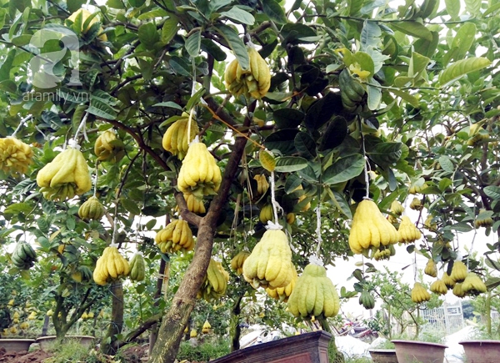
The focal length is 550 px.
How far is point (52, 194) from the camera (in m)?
1.551
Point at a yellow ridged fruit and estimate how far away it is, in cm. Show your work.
Location: (270, 261)
Edge pixels: (257, 288), (280, 229)
Size in pixels = √((280 - 257)² + (288 - 229)²) = 63 px
Physical size ≈ 16.6 cm
Depth = focal length · physical size / size in pixels = 550 · 16.6 / 63 = 144.9 cm
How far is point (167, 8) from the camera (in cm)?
149.6
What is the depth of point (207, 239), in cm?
170.5
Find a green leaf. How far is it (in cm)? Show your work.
Location: (462, 68)
Edge pixels: (439, 78), (488, 59)
Size in pixels = √((488 - 439)² + (78 - 59)²) = 53 px
Physical size ≈ 13.7 cm
Depth = focal length · physical size / size in pixels = 550 · 13.7 / 53 = 142.2 cm
